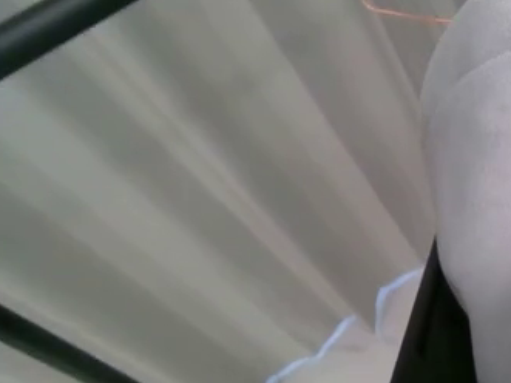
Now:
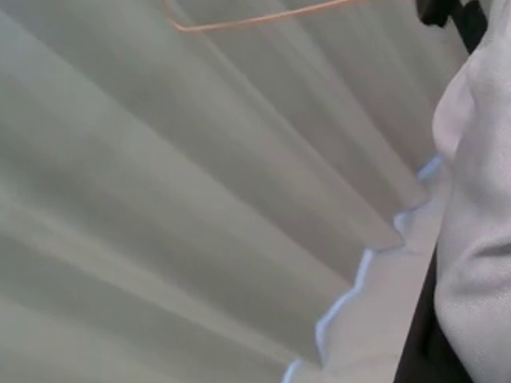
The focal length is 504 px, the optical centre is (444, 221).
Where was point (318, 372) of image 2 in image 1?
[370, 335]
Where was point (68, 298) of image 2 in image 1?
[183, 205]
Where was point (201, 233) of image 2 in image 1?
[307, 179]
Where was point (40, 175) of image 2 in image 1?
[193, 91]
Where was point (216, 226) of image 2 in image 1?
[322, 175]
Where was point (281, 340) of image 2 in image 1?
[345, 294]
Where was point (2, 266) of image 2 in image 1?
[140, 162]
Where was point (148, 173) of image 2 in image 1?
[280, 113]
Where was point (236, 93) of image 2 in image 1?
[377, 59]
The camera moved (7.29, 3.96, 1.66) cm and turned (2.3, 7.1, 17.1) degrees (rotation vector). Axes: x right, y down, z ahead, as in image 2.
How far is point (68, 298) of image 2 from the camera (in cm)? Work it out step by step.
Same point in image 1: (183, 205)
Lens distortion: too large to triangulate
Estimated depth ≈ 97.6 cm
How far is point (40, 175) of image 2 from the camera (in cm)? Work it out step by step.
Same point in image 1: (193, 91)
Lens distortion: too large to triangulate
Estimated depth ≈ 89.0 cm
